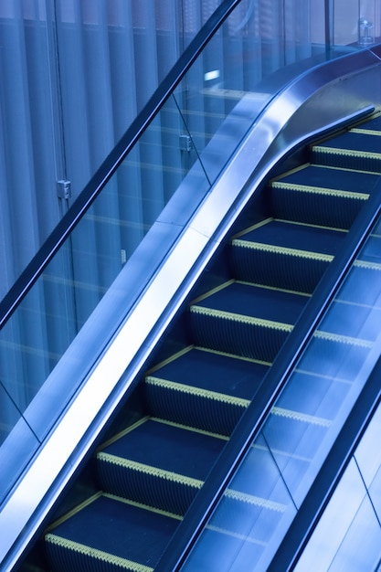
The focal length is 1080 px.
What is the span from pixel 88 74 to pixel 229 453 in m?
3.99

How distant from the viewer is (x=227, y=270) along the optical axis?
612 centimetres

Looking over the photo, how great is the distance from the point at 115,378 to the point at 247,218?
140 cm

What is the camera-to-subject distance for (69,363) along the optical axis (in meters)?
5.48

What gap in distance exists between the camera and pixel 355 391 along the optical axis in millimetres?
4656

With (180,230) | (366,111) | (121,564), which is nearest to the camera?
(121,564)

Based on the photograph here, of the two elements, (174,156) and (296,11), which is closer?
(174,156)

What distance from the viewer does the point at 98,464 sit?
5297 mm

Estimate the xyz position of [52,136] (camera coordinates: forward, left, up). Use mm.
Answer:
(7379, 939, 1016)

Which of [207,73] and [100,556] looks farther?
[207,73]

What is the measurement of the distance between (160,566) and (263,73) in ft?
11.5

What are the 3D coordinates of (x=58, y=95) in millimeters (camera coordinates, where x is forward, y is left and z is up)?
(7336, 890, 1288)

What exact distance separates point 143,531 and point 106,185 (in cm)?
179

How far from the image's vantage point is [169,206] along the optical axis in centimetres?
599

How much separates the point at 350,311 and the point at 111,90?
11.7 feet

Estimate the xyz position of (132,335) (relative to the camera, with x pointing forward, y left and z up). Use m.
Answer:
(5.55, 0.30, -0.25)

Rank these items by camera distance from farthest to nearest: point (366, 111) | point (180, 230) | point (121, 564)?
point (366, 111), point (180, 230), point (121, 564)

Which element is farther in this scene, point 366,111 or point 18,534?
point 366,111

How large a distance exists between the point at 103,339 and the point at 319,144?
81.8 inches

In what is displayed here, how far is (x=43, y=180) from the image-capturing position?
7406mm

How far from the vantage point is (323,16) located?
7.86 metres

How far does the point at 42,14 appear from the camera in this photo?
23.5 feet

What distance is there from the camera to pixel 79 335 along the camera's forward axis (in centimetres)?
557
